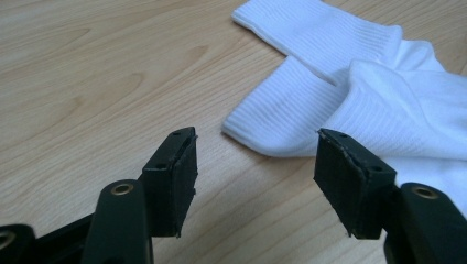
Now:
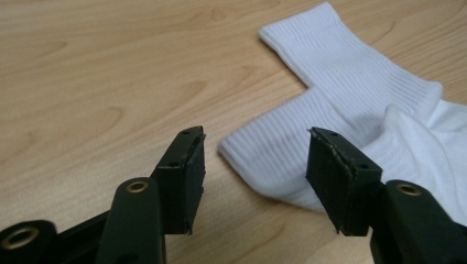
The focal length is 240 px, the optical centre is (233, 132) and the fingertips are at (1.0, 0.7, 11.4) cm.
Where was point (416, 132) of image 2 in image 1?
[380, 76]
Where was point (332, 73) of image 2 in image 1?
[304, 38]
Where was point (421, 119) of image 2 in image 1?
[387, 61]
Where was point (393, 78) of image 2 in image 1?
[358, 30]
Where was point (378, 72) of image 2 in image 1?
[344, 28]
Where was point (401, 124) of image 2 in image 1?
[364, 74]
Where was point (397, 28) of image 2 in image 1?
out of view
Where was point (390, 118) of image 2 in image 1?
[353, 72]
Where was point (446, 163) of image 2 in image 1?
[411, 94]
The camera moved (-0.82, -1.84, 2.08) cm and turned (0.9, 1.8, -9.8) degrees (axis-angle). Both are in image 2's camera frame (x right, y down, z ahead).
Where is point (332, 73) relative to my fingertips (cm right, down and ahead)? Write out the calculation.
In image 1: (304, 38)
Lens distortion: small
Without the rotation = (304, 38) rotated by (-0.9, -1.8, 9.8) degrees = (310, 56)
Disparity in x = 310 − 332 = -22 px
Pixels from centre = 310 − 233 = 77 px
Depth = (focal length × move right − pixels from centre × move ahead) / disparity = (240 × (-0.82) − 77 × 2.08) / (-22) = (-196.8 − 160.16) / (-22) = -356.96 / (-22) = 16.2 cm
Right of the camera = (x − centre x) × depth / focal length = (332 − 233) × 16.2 / 240 = 6.7 cm
Down from the camera = (y − centre y) × depth / focal length = (73 − 132) × 16.2 / 240 = -4.0 cm
Offset = (right, down, depth) − fingertips = (6.7, -4.0, 16.2) − (1.0, 0.7, 11.4) = (5.7, -4.7, 4.8) cm
Between the fingers? no
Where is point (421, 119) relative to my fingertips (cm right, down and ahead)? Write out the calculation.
In image 1: (387, 61)
Lens distortion: small
Without the rotation = (387, 61) rotated by (-0.9, -1.8, 9.8) degrees = (385, 92)
Disparity in x = 385 − 421 = -36 px
Pixels from centre = 385 − 233 = 152 px
Depth = (focal length × move right − pixels from centre × move ahead) / disparity = (240 × (-0.82) − 152 × 2.08) / (-36) = (-196.8 − 316.16) / (-36) = -512.96 / (-36) = 14.2 cm
Right of the camera = (x − centre x) × depth / focal length = (421 − 233) × 14.2 / 240 = 11.1 cm
Down from the camera = (y − centre y) × depth / focal length = (119 − 132) × 14.2 / 240 = -0.8 cm
Offset = (right, down, depth) − fingertips = (11.1, -0.8, 14.2) − (1.0, 0.7, 11.4) = (10.1, -1.5, 2.8) cm
Between the fingers? no
